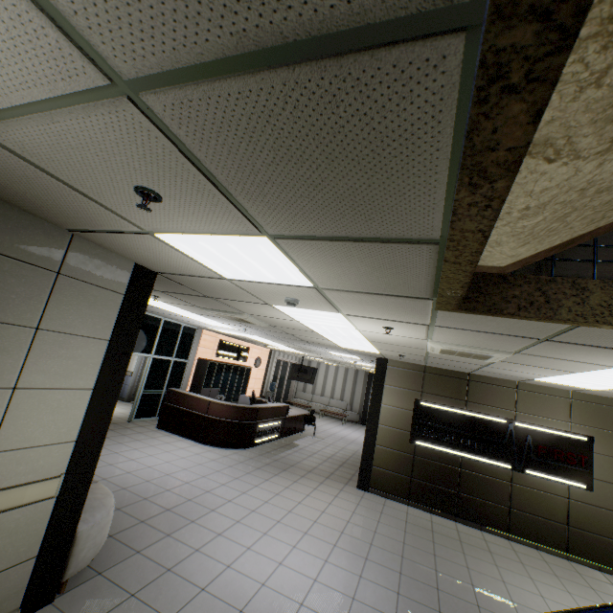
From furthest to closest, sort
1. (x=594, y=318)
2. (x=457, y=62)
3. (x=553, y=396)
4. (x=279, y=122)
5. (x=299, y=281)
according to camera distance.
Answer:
(x=553, y=396) → (x=299, y=281) → (x=594, y=318) → (x=279, y=122) → (x=457, y=62)

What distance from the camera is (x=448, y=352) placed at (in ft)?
15.1

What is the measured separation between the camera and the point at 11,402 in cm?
242

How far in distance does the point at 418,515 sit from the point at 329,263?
706cm

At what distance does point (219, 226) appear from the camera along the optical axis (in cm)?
187

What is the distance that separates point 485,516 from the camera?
666cm

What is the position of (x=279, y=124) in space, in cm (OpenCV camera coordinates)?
(-9, -58, 98)

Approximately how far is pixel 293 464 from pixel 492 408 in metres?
5.27

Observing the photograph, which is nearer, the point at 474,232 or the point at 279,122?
the point at 279,122

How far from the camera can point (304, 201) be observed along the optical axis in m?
1.40

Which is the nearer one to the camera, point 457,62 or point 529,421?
point 457,62

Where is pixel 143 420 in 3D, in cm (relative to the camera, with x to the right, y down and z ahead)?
(-516, 361, 968)

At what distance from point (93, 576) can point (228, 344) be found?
33.5 ft

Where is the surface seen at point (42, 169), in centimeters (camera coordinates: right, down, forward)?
(-141, -73, 164)

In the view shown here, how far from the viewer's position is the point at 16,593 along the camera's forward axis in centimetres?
261

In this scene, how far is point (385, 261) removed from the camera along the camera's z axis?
189cm

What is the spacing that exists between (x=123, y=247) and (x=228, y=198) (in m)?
1.78

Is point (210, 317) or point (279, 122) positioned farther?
point (210, 317)

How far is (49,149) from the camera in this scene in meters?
1.41

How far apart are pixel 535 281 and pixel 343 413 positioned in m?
18.2

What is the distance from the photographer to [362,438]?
47.9ft

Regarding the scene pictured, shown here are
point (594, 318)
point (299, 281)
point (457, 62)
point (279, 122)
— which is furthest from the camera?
point (299, 281)

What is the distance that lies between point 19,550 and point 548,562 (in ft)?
26.7
